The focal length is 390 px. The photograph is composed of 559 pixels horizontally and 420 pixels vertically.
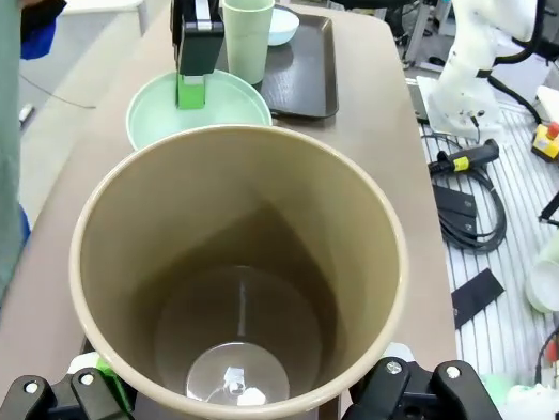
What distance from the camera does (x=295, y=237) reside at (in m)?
0.158

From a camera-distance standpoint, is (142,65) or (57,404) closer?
(57,404)

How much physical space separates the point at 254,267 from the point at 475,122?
2.928 feet

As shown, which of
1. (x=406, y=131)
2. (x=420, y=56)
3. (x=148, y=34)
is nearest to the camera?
(x=406, y=131)

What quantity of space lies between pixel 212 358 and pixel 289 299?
51mm

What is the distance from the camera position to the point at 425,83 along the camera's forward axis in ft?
3.305

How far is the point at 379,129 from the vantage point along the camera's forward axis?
2.185 feet

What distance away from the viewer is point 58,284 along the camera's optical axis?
444 mm

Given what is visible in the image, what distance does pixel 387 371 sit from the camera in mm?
99

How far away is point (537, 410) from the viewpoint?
1.348ft

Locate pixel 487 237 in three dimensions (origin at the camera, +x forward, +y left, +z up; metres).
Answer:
(0.717, -0.428, -0.058)

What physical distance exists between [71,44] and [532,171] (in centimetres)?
267.1

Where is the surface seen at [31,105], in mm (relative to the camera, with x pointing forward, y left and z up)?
(1931, 1479, 624)

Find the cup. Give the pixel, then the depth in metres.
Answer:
(238, 271), 0.181 metres

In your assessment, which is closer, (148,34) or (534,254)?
(534,254)

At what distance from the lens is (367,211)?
0.118m

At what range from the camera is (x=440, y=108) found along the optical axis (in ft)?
3.019

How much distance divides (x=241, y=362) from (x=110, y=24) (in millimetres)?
3076
